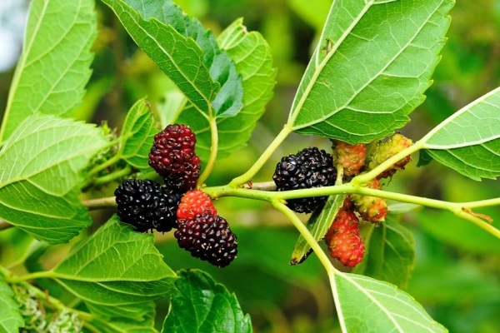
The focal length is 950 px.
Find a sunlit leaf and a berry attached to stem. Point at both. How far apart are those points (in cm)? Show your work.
Sunlit leaf: at (253, 92), depth ≈ 33.3 cm
Berry attached to stem: at (305, 176), depth ≈ 29.1 cm
Difference across the image ≈ 3.3 cm
Depth difference = 33.3 - 29.1 = 4.2 cm
Straight-line distance = √(difference across the image² + depth difference²) = √(3.3² + 4.2²) = 5.3 cm
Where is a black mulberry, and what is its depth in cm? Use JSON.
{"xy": [176, 157], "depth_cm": 28.6}
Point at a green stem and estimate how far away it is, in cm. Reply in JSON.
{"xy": [305, 234], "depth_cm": 28.2}
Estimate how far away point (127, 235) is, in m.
0.287
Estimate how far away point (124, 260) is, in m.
0.288
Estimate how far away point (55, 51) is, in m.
0.329
